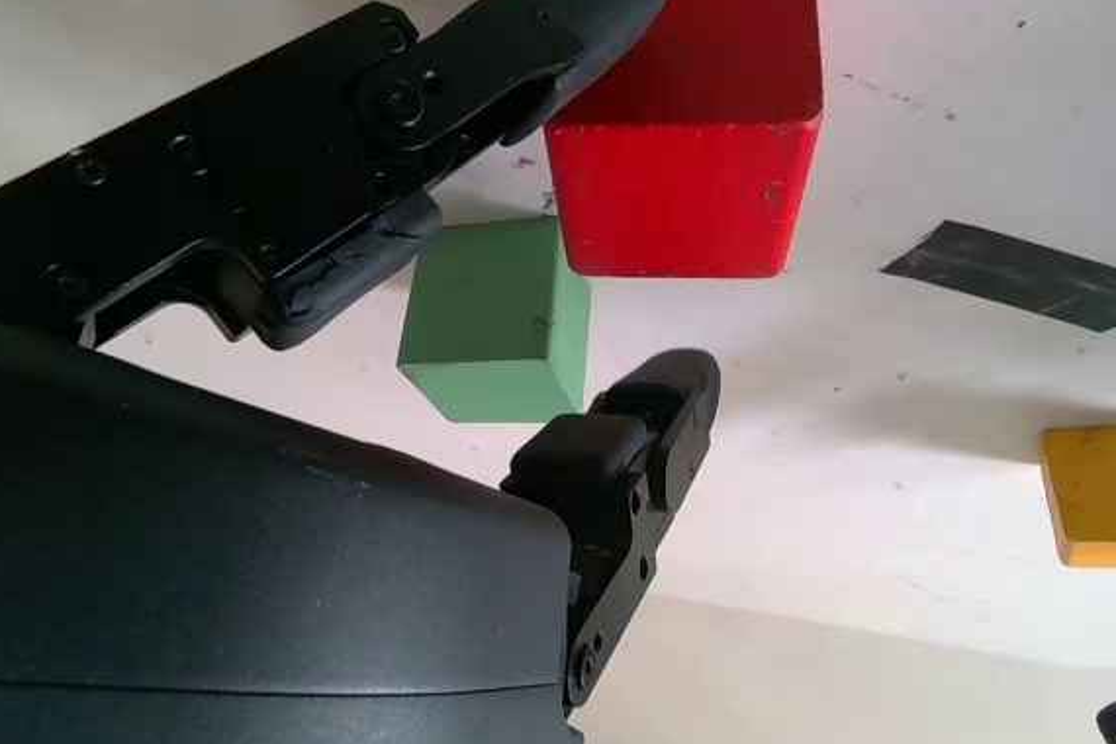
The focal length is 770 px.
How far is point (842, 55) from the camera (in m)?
0.168
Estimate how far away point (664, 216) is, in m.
0.147
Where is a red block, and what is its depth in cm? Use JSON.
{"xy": [696, 120], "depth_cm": 12.7}
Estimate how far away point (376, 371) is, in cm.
34.0
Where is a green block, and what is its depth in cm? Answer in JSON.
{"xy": [490, 314], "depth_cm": 21.9}
